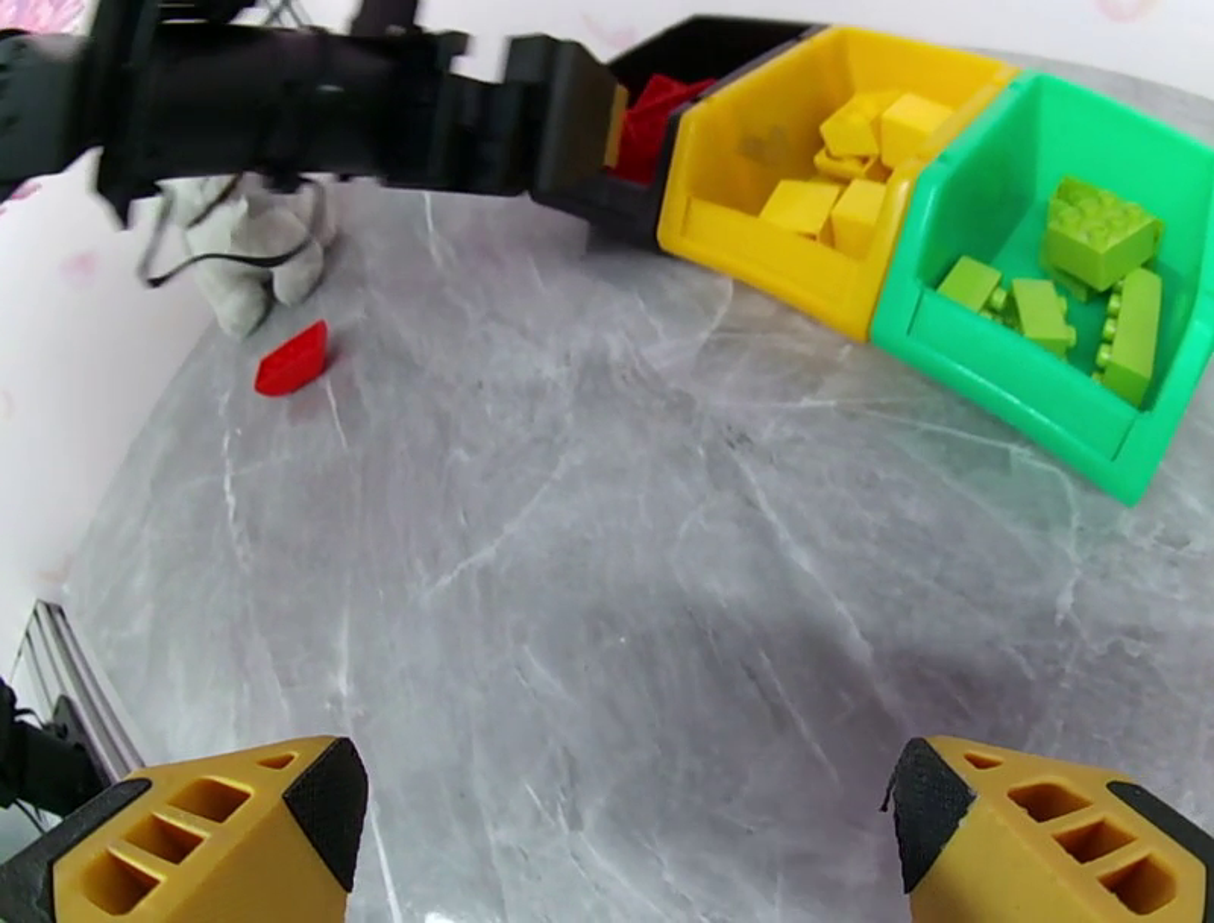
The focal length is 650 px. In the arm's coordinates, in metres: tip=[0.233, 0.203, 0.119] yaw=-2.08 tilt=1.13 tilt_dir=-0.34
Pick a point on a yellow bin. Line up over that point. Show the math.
Yellow bin: pixel (759, 236)
Spot straight below the gripper: (750, 818)
Error right in the picture ≈ 0.037 m
Error up in the picture ≈ 0.215 m
Picture right, in the arm's axes = (cos(yaw), sin(yaw)) = (cos(-2.08), sin(-2.08)) = (-0.487, -0.873)
Picture up, in the arm's axes = (-sin(yaw), cos(yaw)) = (0.873, -0.487)
Move = error right × picture right + error up × picture up = 0.037 × (-0.487, -0.873) + 0.215 × (0.873, -0.487) = (0.170, -0.137) m
New position = tip + move = (0.233, 0.203) + (0.170, -0.137) = (0.403, 0.066) m
Length of the move = √(0.170² + (-0.137)²) = 0.218 m
Lined up before moving (within 0.02 m)? 0.218 ≥ 0.02, so no
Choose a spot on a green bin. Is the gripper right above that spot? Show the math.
Green bin: pixel (985, 363)
Spot straight below the gripper: (750, 818)
Error right in the picture ≈ 0.104 m
Error up in the picture ≈ 0.127 m
Picture right, in the arm's axes = (cos(yaw), sin(yaw)) = (cos(-2.08), sin(-2.08)) = (-0.487, -0.873)
Picture up, in the arm's axes = (-sin(yaw), cos(yaw)) = (0.873, -0.487)
Move = error right × picture right + error up × picture up = 0.104 × (-0.487, -0.873) + 0.127 × (0.873, -0.487) = (0.060, -0.153) m
New position = tip + move = (0.233, 0.203) + (0.060, -0.153) = (0.293, 0.050) m
Length of the move = √(0.060² + (-0.153)²) = 0.164 m
Lined up (within 0.02 m)? 0.164 ≥ 0.02, so no
